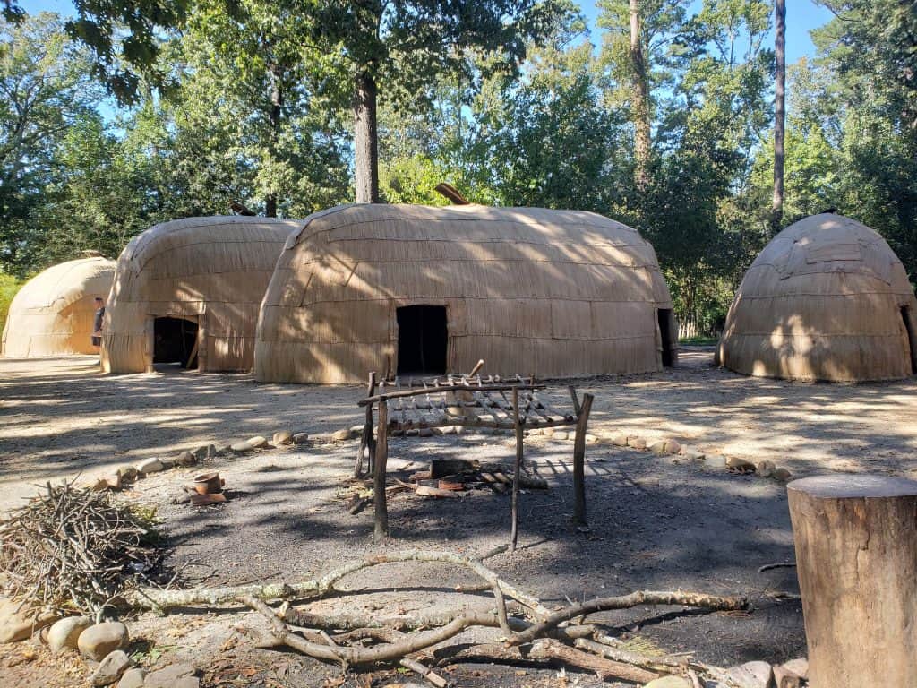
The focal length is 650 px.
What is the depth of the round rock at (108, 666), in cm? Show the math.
Endpoints: (123, 651), (94, 687)
Real size ≈ 19.6 cm
Size in the image = √((123 − 94)² + (687 − 651)²) = 46 px
Depth = focal length × real size ÷ size in the image = 650 × 19.6 ÷ 46 = 277.0 cm
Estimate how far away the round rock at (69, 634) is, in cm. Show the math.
Endpoints: (51, 624), (91, 624)
Real size ≈ 18.2 cm
Size in the image = 91 − 51 = 40 px
Depth = focal length × real size ÷ size in the image = 650 × 18.2 ÷ 40 = 295.8 cm
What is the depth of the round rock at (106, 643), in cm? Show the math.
Endpoints: (78, 651), (127, 627)
Real size ≈ 24.0 cm
Size in the image = √((127 − 78)² + (651 − 627)²) = 55 px
Depth = focal length × real size ÷ size in the image = 650 × 24.0 ÷ 55 = 283.6 cm
